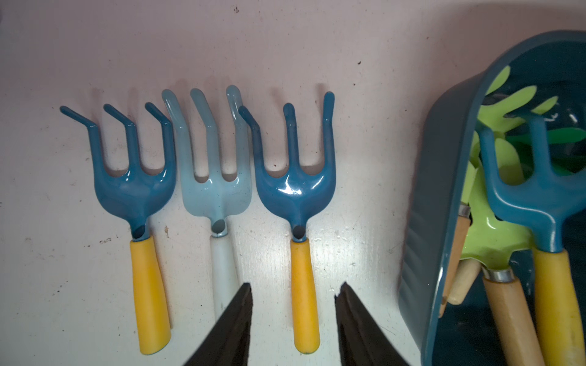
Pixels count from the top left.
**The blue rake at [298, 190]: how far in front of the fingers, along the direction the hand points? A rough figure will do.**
roughly 9cm

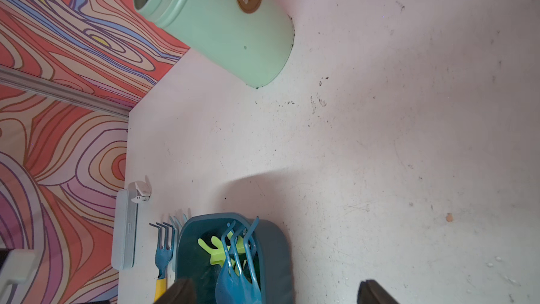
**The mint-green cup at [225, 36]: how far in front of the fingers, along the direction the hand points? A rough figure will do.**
roughly 20cm

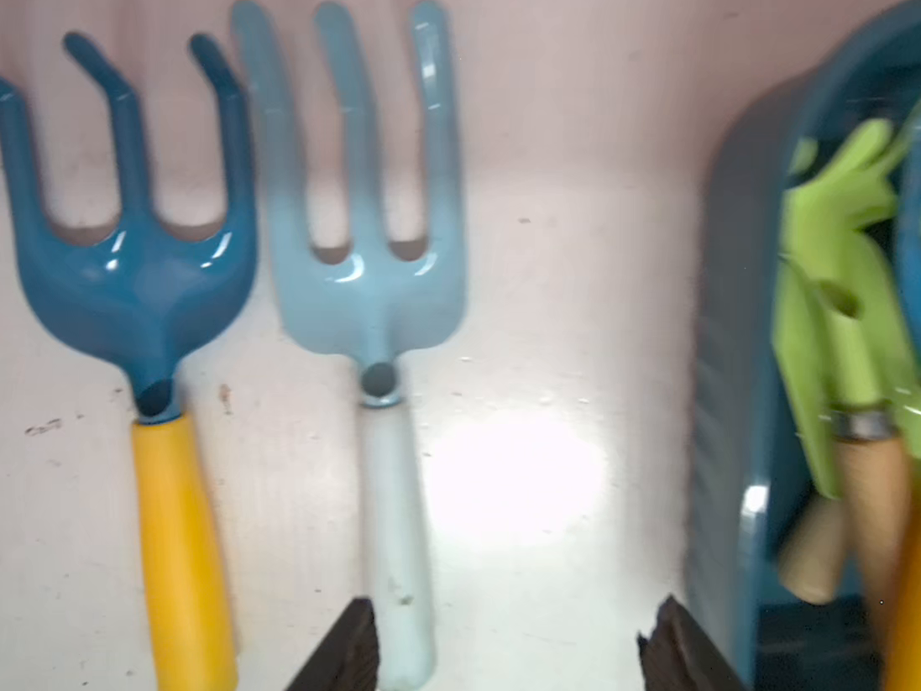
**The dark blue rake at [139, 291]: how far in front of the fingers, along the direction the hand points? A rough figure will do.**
roughly 10cm

